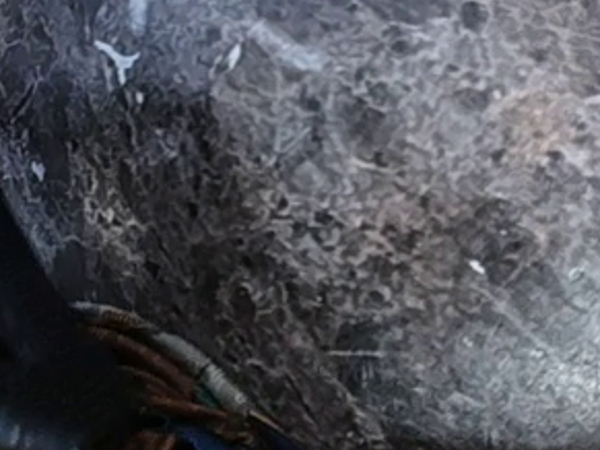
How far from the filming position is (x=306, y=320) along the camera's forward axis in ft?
0.324

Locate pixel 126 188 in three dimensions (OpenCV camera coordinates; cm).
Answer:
(-3.3, -0.7, 13.2)

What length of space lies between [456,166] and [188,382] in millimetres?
59

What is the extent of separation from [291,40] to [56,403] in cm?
5.9

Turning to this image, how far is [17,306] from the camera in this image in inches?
3.92

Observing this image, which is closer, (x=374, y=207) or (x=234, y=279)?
(x=374, y=207)

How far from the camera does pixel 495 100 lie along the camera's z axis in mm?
74

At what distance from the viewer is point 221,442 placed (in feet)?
0.312

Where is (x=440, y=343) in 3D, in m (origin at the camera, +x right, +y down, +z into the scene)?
(0.017, 0.014, 0.082)

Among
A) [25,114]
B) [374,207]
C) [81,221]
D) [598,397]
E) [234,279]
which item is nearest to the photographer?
[598,397]

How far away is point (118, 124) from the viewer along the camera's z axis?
0.435ft

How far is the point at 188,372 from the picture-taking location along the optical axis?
0.116 m

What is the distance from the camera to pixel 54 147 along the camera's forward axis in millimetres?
155

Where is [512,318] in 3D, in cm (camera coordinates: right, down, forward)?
(2.3, 1.1, 7.5)

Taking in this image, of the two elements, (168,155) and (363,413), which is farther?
(168,155)

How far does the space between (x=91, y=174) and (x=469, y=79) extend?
90 millimetres

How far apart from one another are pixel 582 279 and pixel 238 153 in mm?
57

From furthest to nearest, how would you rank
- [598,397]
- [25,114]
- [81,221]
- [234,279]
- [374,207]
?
[25,114], [81,221], [234,279], [374,207], [598,397]

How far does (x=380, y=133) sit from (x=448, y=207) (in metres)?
0.013

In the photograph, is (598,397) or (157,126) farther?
(157,126)

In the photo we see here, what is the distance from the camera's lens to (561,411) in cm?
7.1

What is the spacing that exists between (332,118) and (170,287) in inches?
1.91

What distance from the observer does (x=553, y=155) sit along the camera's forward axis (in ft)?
0.229
